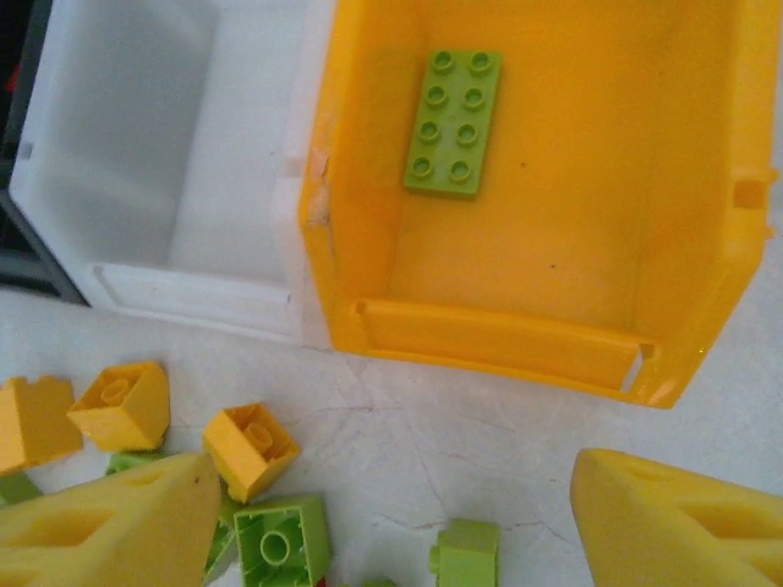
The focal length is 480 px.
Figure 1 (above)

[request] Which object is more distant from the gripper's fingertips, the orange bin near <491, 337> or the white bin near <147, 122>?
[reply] The white bin.
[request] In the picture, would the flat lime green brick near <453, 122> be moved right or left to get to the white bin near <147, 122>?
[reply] Left.
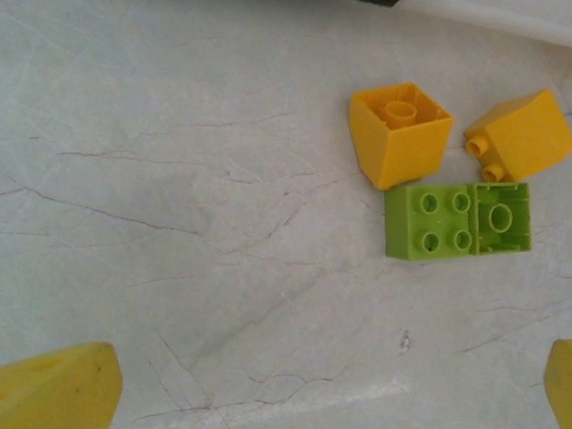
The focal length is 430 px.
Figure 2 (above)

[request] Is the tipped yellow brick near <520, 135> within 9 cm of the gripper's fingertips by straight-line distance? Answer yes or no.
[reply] No.
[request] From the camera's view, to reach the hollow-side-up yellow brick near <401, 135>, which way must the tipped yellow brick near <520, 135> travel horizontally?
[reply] Left.
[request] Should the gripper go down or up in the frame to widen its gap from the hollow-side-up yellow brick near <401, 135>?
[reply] Down.
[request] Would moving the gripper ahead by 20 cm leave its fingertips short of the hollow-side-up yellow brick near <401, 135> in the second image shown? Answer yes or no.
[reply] No.
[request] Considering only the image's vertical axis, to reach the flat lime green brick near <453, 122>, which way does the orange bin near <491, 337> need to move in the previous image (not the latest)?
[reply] Up.
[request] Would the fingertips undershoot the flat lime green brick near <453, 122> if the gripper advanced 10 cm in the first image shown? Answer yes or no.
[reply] Yes.
